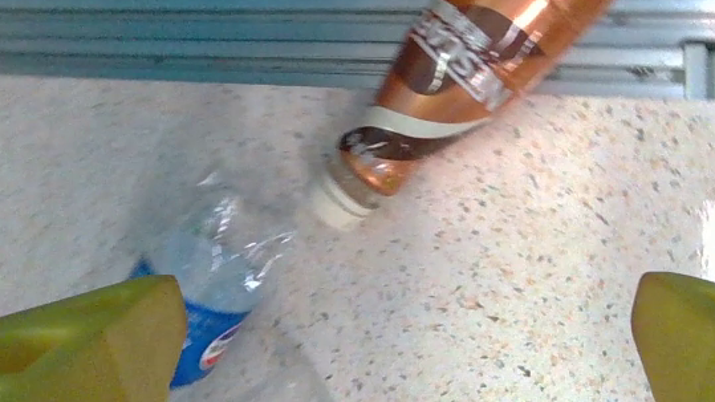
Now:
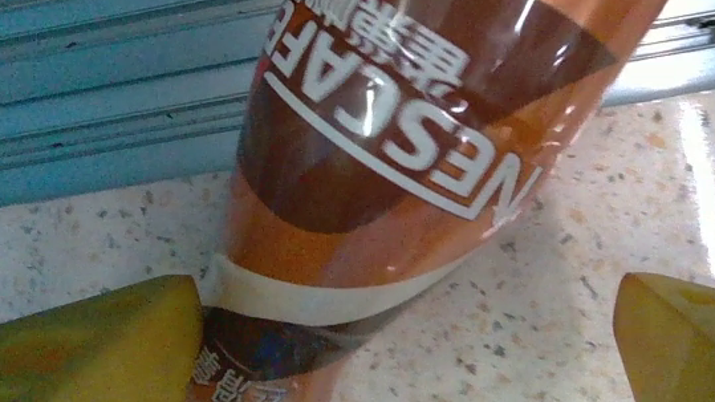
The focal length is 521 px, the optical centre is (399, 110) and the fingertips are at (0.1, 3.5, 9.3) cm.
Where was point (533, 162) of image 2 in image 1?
[508, 87]
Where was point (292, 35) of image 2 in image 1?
[425, 21]
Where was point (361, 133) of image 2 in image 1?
[446, 58]
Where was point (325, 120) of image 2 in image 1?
[433, 52]
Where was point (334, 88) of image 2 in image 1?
[439, 41]
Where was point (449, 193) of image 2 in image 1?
[474, 87]
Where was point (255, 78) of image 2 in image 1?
[405, 37]
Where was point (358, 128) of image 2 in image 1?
[446, 56]
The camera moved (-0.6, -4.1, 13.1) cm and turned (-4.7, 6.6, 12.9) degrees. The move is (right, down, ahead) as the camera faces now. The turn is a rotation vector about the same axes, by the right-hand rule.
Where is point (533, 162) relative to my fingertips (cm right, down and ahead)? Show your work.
In image 1: (508, 87)
Lens distortion: small
Without the rotation = (508, 87) rotated by (4.7, -6.6, -12.9) degrees = (435, 28)
Parallax in y = 28 - 162 = -134 px
Pixels from centre = 28 - 110 = -82 px
Depth = (focal length * move down - pixels from centre * move ahead) / parallax = (521 * (-4.1) - (-82) * 13.1) / (-134) = (-2136.1 - (-1074.2)) / (-134) = -1061.9 / (-134) = 7.9 cm
Right of the camera = (x - centre x) * depth / focal length = (533 - 399) * 7.9 / 521 = 2.0 cm
Down from the camera = (y - centre y) * depth / focal length = (162 - 110) * 7.9 / 521 = 0.8 cm
From the fingertips = (right, down, depth) - fingertips = (2.0, 0.8, 7.9) - (0.1, 3.5, 9.3) = (1.9, -2.7, -1.4) cm
Would closing now pinch that exact spot? no
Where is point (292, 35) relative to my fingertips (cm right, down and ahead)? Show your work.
In image 1: (425, 21)
Lens distortion: small
Without the rotation = (425, 21) rotated by (4.7, -6.6, -12.9) degrees = (339, -21)
Parallax in y = -21 - 35 = -56 px
Pixels from centre = -21 - 110 = -131 px
Depth = (focal length * move down - pixels from centre * move ahead) / parallax = (521 * (-4.1) - (-131) * 13.1) / (-56) = (-2136.1 - (-1716.1)) / (-56) = -420 / (-56) = 7.5 cm
Right of the camera = (x - centre x) * depth / focal length = (292 - 399) * 7.5 / 521 = -1.5 cm
Down from the camera = (y - centre y) * depth / focal length = (35 - 110) * 7.5 / 521 = -1.1 cm
From the fingertips = (right, down, depth) - fingertips = (-1.5, -1.1, 7.5) - (0.1, 3.5, 9.3) = (-1.6, -4.6, -1.8) cm
Would closing now pinch that exact spot? no
